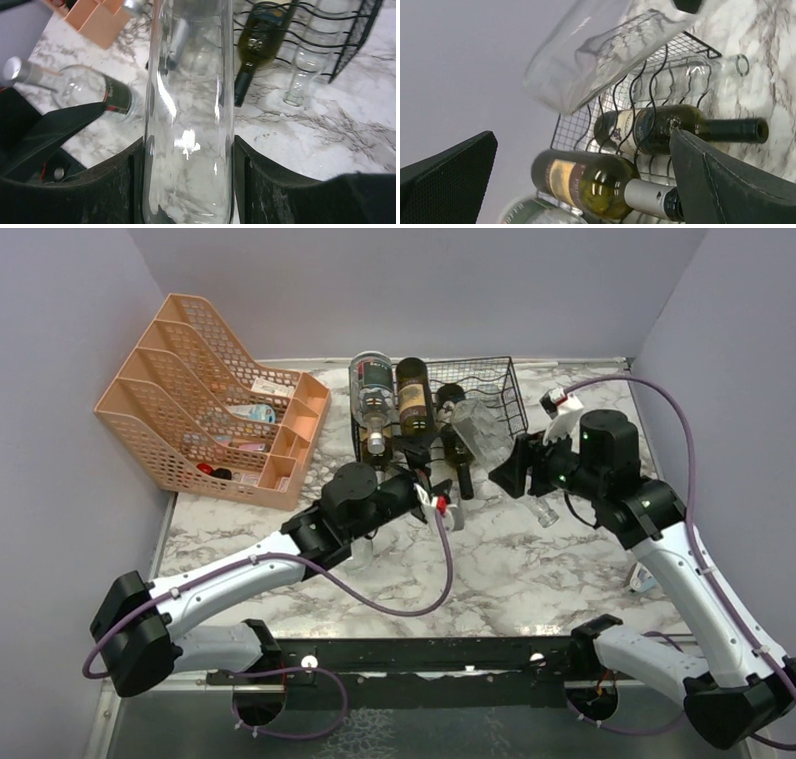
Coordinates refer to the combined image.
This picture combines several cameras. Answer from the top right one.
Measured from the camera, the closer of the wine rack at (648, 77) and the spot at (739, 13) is the spot at (739, 13).
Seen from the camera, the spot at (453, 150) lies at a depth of 0.113 metres.
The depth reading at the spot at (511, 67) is 0.641 metres.
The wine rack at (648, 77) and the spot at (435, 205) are 0.530 metres apart.
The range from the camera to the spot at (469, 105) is 0.598 metres.
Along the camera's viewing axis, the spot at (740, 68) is 0.427 metres out.
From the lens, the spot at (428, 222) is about 0.090 metres away.
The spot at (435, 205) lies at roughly 0.094 metres from the camera.
